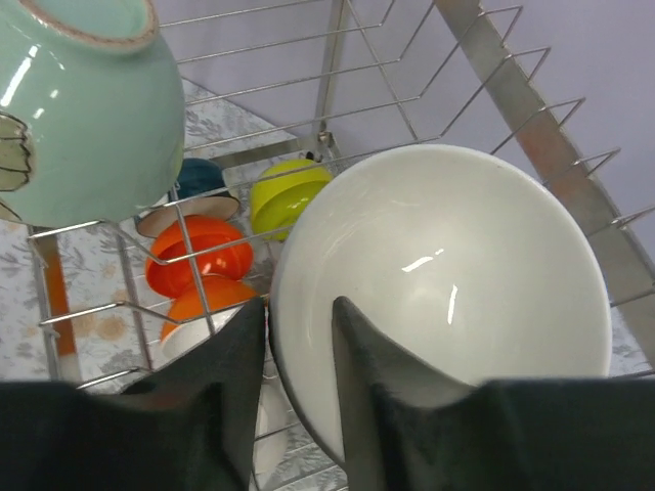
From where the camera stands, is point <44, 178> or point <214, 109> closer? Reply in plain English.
The nearer one is point <44, 178>.

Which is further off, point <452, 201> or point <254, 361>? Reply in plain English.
Point <452, 201> is deeper.

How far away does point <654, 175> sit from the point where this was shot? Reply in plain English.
Somewhere near 43.8cm.

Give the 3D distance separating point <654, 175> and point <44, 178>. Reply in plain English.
Just about 50.4cm.

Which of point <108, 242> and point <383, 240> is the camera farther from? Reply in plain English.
Point <108, 242> is further away.

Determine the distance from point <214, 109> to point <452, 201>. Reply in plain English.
Approximately 55.4cm.

